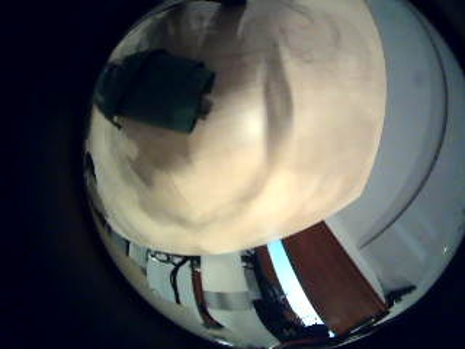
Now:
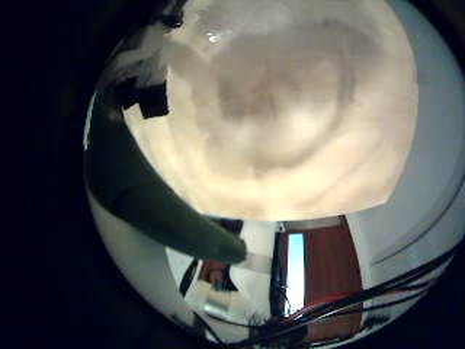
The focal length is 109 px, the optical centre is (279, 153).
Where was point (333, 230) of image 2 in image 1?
[309, 231]
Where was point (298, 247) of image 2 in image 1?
[281, 255]
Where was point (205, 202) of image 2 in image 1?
[147, 240]
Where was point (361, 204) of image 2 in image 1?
[337, 205]
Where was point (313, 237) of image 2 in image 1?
[292, 241]
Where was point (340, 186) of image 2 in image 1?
[308, 193]
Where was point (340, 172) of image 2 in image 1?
[305, 174]
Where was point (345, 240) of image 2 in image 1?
[324, 235]
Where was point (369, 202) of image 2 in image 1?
[346, 200]
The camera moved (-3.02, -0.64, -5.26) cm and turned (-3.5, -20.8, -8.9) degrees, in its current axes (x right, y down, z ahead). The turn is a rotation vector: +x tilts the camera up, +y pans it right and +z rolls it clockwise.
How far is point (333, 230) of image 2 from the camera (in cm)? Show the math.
In image 1: (309, 231)
Lens distortion: too large to triangulate
Depth ≈ 105.4 cm
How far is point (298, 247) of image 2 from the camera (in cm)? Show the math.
In image 1: (281, 255)
Lens distortion: too large to triangulate
Depth ≈ 101.9 cm
